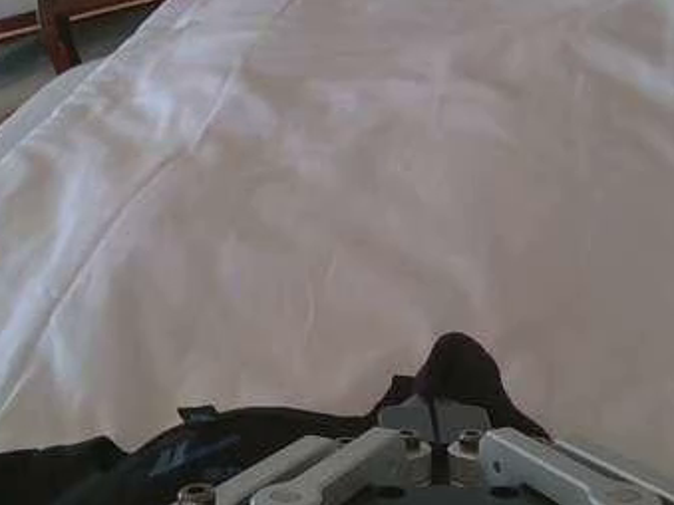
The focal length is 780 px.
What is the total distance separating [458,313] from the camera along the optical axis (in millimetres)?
408

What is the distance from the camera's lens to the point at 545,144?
1.646 ft

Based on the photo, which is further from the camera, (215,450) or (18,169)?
(18,169)

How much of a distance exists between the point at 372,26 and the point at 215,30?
23.6 centimetres

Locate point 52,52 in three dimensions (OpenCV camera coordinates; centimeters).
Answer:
(-60.1, -42.6, 169.0)

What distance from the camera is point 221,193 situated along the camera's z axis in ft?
1.881

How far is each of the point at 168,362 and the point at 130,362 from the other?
0.025 m

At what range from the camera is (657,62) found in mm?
533

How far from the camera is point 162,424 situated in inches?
16.41

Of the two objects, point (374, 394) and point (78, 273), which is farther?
point (78, 273)

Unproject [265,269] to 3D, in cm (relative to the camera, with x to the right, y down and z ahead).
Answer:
(-4.3, 1.0, 48.6)

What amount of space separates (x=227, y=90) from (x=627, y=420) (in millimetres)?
517

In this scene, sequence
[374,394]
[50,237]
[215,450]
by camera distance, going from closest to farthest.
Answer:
[215,450]
[374,394]
[50,237]

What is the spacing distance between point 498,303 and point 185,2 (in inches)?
33.37

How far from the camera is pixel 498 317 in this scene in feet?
1.306

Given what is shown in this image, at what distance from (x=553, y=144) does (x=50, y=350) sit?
13.49 inches

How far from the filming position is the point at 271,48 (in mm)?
789

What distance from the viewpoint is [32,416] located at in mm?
450

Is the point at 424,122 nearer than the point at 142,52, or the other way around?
the point at 424,122

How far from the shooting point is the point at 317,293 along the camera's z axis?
45.5 centimetres

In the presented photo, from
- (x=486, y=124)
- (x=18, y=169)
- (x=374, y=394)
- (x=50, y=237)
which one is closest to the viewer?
(x=374, y=394)

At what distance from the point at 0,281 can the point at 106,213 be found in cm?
8.9

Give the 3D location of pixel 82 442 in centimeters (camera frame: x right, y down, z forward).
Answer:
(-12.6, 9.4, 39.8)
